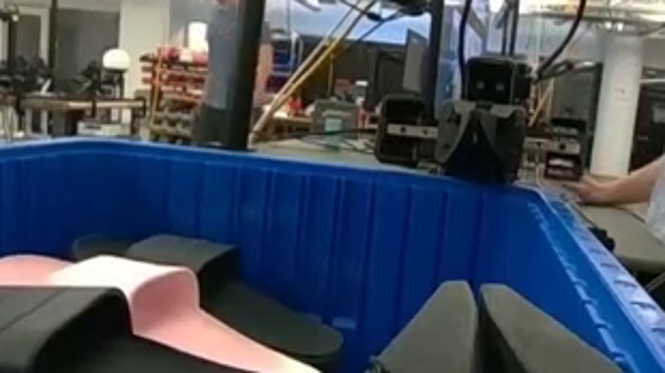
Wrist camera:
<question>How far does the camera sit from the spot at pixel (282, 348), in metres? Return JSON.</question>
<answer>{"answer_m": 0.548}</answer>
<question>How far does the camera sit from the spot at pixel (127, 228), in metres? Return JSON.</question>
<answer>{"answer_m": 0.675}</answer>
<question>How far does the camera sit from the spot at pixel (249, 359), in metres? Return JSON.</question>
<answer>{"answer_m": 0.473}</answer>
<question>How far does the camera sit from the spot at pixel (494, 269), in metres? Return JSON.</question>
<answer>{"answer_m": 0.577}</answer>
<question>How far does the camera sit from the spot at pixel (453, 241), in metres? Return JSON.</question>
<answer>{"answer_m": 0.614}</answer>
